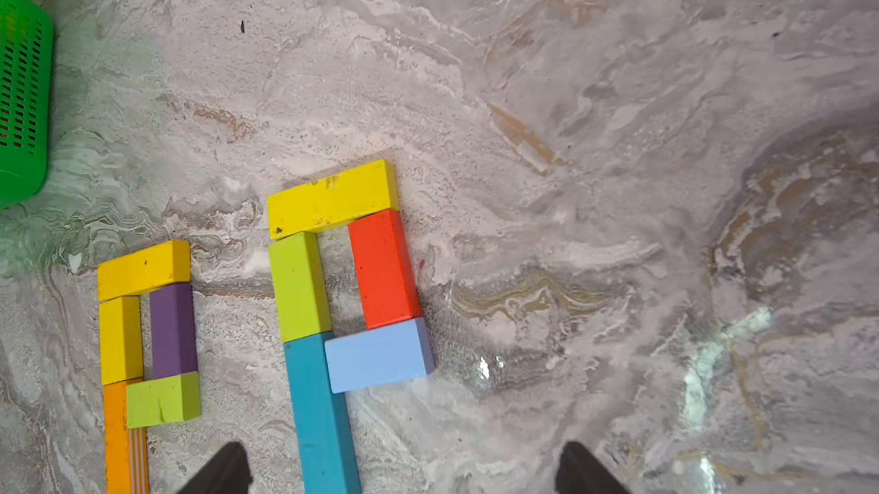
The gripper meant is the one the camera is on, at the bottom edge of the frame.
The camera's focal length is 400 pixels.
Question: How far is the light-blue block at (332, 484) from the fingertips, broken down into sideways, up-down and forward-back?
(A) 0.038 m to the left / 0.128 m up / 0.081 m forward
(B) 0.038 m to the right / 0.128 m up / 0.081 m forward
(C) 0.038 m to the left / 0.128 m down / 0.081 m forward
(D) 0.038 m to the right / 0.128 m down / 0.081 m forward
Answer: (C) 0.038 m to the left / 0.128 m down / 0.081 m forward

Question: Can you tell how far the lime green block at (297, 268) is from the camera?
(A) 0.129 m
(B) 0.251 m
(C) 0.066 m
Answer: (B) 0.251 m

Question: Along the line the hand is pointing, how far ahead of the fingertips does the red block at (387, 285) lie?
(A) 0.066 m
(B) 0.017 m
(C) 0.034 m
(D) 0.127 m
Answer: (D) 0.127 m

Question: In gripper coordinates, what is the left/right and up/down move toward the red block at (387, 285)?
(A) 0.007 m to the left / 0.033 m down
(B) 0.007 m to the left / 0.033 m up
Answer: (A) 0.007 m to the left / 0.033 m down

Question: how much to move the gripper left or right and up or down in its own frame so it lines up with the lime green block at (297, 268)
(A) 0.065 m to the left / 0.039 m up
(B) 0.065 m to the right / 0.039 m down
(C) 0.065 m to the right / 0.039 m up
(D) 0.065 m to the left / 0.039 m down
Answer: (D) 0.065 m to the left / 0.039 m down

